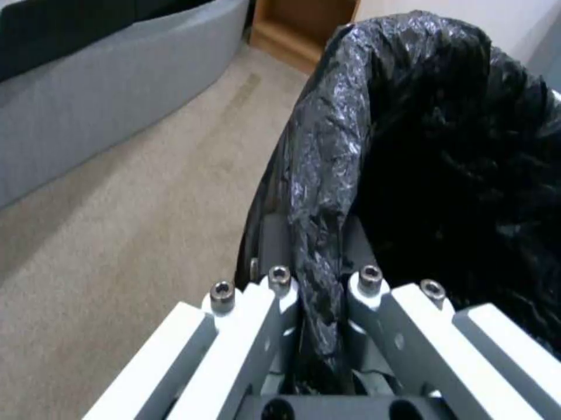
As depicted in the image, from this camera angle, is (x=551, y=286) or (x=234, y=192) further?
(x=234, y=192)

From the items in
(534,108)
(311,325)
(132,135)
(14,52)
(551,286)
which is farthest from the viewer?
(132,135)

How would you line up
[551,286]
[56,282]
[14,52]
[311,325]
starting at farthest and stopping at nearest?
[56,282], [14,52], [551,286], [311,325]

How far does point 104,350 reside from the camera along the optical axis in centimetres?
41.0

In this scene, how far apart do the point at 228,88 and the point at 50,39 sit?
1.915 ft

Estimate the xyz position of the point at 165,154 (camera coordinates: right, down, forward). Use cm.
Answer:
(-27.7, -10.0, 68.2)

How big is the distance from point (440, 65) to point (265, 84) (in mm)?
979

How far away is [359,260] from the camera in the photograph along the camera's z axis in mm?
98

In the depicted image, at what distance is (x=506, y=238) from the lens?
207 mm

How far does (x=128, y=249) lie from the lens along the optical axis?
0.511m

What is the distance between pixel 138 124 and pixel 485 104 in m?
0.694

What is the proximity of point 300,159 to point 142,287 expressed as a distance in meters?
0.456

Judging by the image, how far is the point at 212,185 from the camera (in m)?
0.675

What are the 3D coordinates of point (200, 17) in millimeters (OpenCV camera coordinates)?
(-218, -395, 771)

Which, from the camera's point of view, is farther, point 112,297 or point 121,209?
point 121,209

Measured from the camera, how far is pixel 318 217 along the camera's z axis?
0.323 feet

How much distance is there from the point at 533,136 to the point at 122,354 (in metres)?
0.500

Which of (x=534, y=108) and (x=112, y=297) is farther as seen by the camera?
(x=112, y=297)

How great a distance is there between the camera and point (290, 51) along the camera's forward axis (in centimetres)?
123.5

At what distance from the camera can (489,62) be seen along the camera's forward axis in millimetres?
157

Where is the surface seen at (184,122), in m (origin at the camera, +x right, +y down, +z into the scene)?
(-0.263, -0.179, 0.779)

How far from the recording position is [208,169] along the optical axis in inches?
27.66

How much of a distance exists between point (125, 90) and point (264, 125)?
1.347 ft
